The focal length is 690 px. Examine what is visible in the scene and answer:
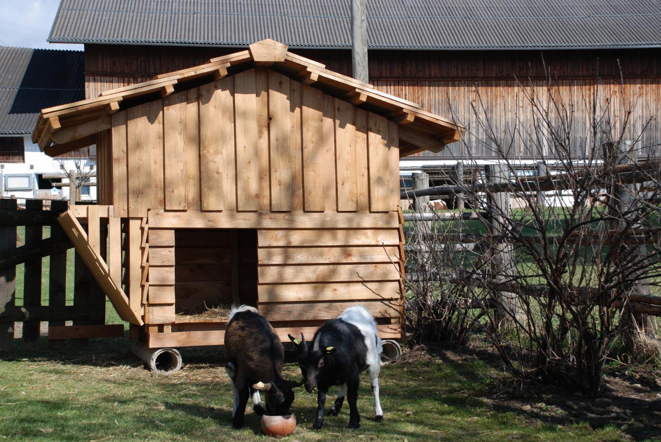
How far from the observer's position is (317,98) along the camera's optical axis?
9115 millimetres

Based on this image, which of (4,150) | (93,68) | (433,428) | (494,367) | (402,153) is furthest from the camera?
(4,150)

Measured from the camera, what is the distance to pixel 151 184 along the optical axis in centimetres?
845

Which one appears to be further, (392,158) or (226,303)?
(226,303)

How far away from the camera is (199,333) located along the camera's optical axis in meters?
8.58

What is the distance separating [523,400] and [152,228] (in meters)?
4.70

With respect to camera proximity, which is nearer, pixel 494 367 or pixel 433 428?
pixel 433 428

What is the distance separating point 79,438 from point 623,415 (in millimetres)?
4608

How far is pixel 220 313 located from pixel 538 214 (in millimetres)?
5440

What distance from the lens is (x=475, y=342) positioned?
9.49 m

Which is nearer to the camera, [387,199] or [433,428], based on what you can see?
[433,428]

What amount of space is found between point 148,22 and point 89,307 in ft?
61.5

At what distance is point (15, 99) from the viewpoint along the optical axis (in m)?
31.3

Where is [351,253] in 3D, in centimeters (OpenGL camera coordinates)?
(28, -43, -909)

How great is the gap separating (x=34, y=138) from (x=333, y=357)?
221 inches

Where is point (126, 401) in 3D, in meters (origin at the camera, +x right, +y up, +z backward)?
(-2.06, -1.83, -6.98)

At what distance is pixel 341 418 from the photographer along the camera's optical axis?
6.55m

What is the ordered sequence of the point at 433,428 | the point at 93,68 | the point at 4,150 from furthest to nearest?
the point at 4,150 → the point at 93,68 → the point at 433,428

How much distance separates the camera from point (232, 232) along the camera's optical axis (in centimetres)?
1126

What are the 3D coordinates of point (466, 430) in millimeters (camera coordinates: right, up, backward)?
(1193, -1841, -6050)

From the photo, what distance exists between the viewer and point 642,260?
5.79 metres

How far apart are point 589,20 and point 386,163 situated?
74.4 ft

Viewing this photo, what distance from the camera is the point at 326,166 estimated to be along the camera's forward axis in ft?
29.9
